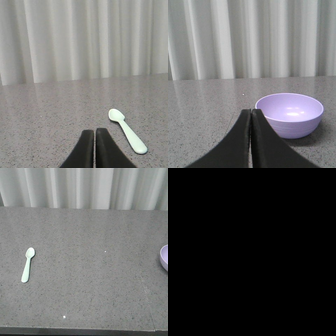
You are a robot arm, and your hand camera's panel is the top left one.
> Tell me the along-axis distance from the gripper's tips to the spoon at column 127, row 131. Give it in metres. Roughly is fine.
0.22 m
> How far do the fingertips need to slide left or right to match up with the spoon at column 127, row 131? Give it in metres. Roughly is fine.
right: 0.07 m
